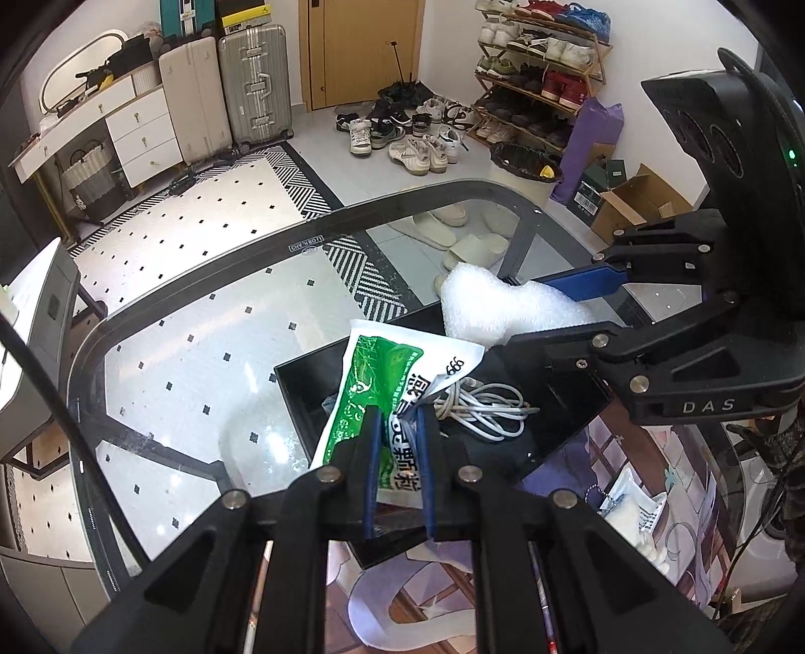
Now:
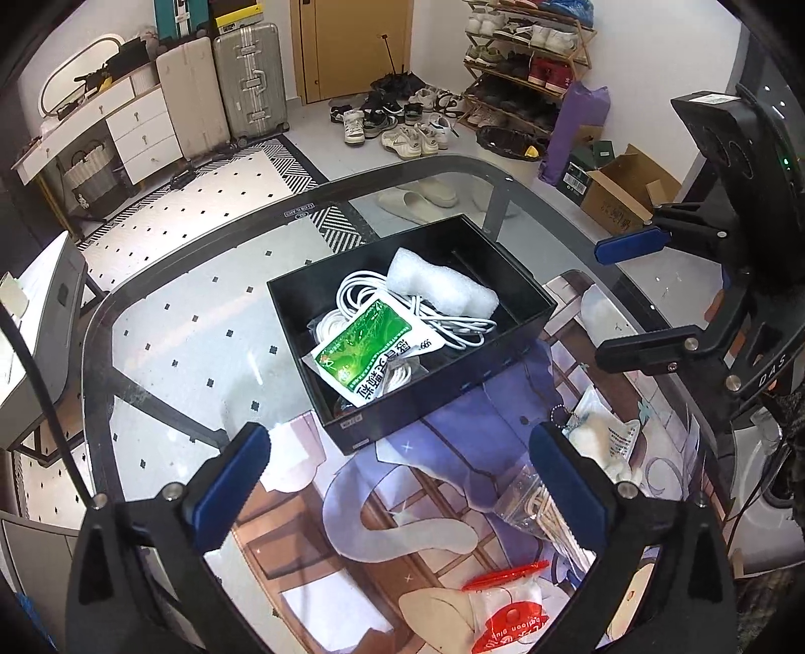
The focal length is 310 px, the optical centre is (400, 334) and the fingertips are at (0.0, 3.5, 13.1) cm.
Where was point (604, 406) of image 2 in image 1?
[635, 483]
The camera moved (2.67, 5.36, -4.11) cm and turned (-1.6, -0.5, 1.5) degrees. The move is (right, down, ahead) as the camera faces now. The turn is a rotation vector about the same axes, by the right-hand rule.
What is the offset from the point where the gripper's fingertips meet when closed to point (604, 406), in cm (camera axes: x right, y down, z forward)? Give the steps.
Same point in image 1: (635, 483)
Lens distortion: too large to triangulate
Estimated depth ≈ 21.9 cm
Right of the camera ≈ 17.4 cm
Down from the camera ≈ 6.2 cm
Offset = (right, down, depth) − fingertips = (17.4, 6.2, 21.9) − (0.0, 3.5, 13.1) = (17.4, 2.7, 8.8) cm
Between the fingers? no
